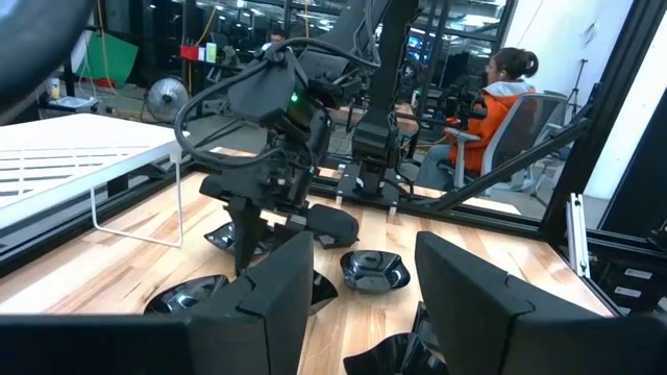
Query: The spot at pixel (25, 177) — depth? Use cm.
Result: 25.2 centimeters
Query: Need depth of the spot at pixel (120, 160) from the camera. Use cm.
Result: 29.3 centimeters
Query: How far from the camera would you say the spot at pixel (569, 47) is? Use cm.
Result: 333.8 centimeters
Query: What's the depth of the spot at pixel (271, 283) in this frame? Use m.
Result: 0.070 meters
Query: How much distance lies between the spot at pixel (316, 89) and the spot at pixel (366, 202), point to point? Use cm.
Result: 33.3 centimeters
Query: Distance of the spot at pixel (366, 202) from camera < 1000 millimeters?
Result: yes
